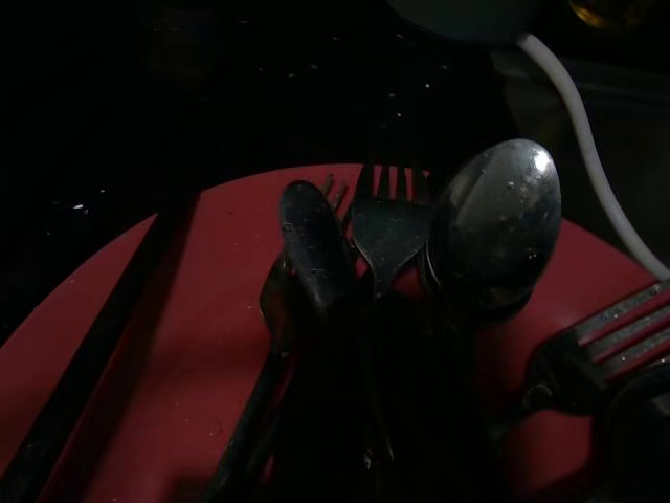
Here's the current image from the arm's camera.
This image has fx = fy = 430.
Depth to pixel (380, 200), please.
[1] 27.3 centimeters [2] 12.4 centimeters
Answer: [2]
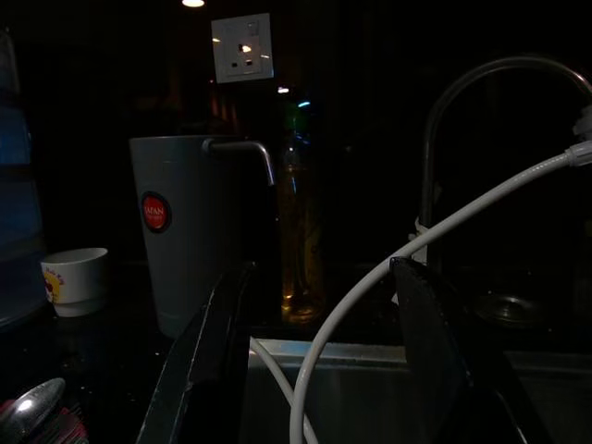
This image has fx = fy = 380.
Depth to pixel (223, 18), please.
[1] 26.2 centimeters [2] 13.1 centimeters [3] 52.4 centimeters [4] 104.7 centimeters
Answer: [3]
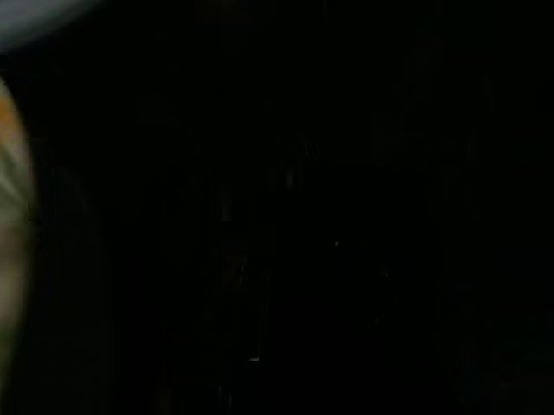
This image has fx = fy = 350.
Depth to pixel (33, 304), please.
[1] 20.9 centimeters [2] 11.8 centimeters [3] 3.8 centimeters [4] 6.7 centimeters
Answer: [2]
